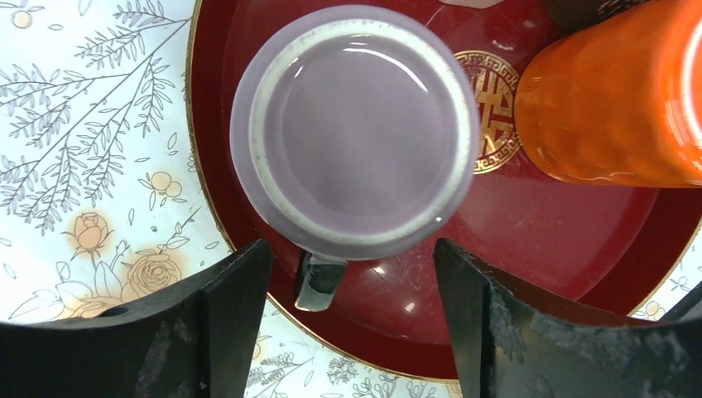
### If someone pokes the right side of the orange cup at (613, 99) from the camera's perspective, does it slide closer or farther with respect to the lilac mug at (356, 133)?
closer

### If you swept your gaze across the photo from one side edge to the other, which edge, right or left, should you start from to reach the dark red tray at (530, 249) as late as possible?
left

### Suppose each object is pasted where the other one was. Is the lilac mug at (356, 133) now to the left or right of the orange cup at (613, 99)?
right

